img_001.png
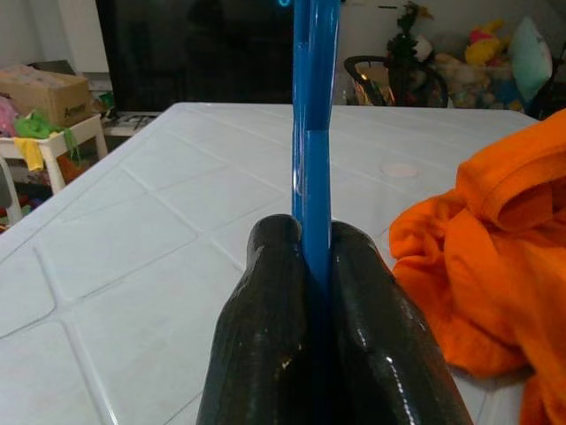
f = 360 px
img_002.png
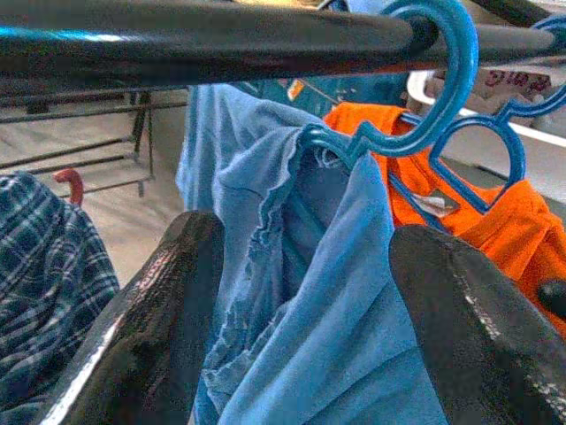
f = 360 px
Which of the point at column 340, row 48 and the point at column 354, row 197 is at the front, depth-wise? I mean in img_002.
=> the point at column 340, row 48
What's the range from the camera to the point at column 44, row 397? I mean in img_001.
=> 172 mm
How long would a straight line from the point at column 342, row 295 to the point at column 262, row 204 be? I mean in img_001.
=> 300 mm
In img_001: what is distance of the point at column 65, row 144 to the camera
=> 1652 mm
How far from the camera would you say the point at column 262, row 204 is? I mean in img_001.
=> 363 mm
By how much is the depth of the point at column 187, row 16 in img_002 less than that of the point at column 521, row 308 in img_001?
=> 105 mm
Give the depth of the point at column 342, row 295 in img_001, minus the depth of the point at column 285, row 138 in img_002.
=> -153 mm
